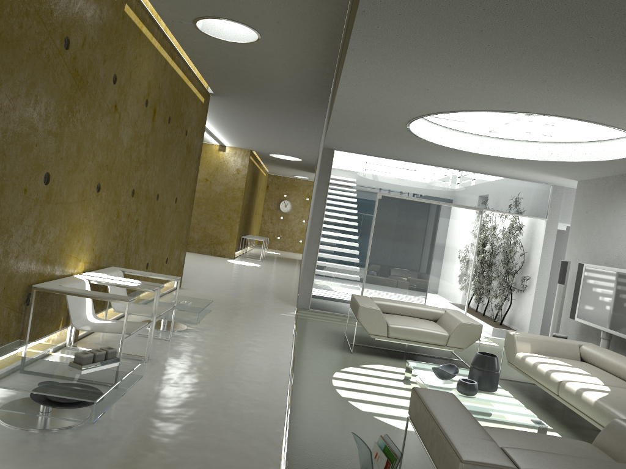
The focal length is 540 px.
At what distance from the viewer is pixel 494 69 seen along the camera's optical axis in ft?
12.5

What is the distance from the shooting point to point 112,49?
189 inches

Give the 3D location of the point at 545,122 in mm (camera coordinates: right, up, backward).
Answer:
(2634, 1270, -6140)

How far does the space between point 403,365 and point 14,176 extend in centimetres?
436

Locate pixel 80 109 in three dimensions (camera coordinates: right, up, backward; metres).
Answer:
(-1.86, 1.00, -4.34)

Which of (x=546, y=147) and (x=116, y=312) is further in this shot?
(x=546, y=147)

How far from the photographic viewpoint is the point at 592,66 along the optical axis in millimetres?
3458

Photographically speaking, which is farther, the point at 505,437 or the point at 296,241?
the point at 296,241

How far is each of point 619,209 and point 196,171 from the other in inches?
248

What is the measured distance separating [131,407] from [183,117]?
486 cm

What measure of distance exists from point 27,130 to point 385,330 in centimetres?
426

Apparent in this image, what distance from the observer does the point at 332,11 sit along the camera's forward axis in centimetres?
476

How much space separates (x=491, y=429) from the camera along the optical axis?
312 cm

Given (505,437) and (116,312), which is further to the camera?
(116,312)

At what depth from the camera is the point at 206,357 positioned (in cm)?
520

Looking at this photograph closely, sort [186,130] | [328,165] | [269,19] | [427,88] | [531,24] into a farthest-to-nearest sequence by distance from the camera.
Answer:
[328,165]
[186,130]
[269,19]
[427,88]
[531,24]

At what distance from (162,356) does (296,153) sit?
35.6 ft

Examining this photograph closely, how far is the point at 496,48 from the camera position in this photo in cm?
341

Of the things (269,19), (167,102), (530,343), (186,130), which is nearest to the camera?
(269,19)

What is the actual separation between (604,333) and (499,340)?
2.49 meters

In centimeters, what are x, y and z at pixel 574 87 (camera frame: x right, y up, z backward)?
(189, 107, -392)

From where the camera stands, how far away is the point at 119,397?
11.0 ft

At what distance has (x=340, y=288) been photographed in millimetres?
9068
